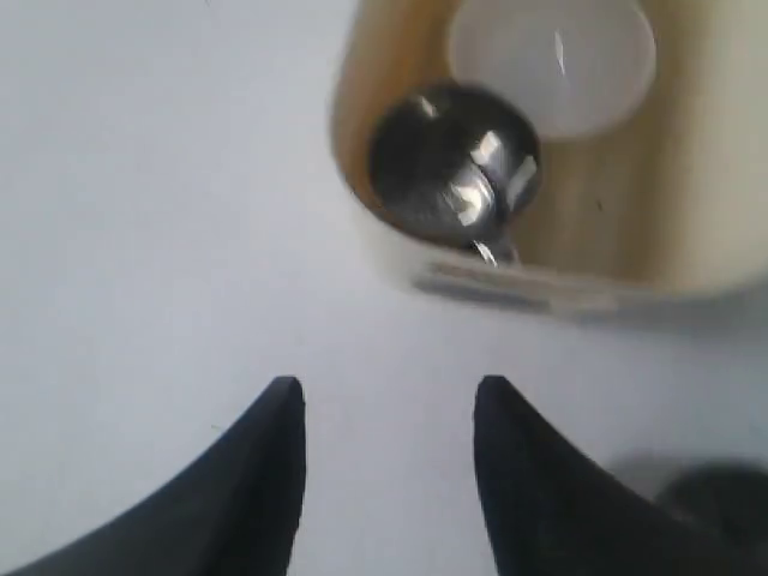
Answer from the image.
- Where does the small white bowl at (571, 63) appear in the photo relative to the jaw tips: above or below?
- Above
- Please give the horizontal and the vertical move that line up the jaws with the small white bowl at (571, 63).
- Right by 116 millimetres and up by 58 millimetres
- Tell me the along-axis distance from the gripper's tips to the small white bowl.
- 287 millimetres
